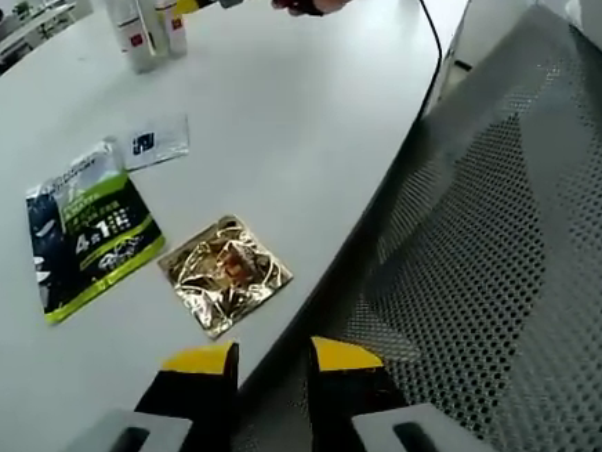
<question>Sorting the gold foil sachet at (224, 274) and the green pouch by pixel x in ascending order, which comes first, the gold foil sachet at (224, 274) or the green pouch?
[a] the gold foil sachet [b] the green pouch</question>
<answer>b</answer>
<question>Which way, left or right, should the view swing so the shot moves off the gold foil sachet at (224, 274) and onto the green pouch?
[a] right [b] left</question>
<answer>b</answer>
